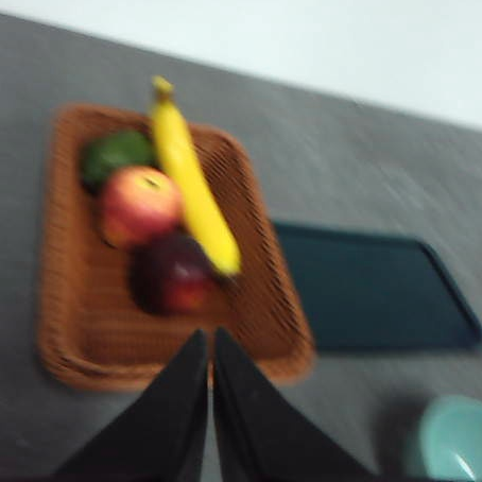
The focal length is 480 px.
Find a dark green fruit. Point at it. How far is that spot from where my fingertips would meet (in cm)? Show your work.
Where the fingertips would meet: at (214, 343), depth ≈ 12.3 cm
Dark green fruit: at (113, 156), depth ≈ 43.4 cm
Ahead = object depth − fingertip depth = 43.4 − 12.3 = 31.1 cm
Right of the fingertips ≈ -8.9 cm
Down from the fingertips ≈ -9.4 cm
Straight-line distance = √(ahead² + right² + down²) = √(31.1² + (-8.9)² + (-9.4)²) = 33.7 cm
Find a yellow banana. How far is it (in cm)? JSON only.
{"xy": [191, 182], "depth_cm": 45.3}
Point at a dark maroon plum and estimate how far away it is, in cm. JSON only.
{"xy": [174, 274], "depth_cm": 35.7}
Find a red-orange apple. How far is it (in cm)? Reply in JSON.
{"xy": [138, 205], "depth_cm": 38.5}
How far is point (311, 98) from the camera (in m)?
0.822
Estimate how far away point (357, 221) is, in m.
0.614
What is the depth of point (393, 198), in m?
0.687
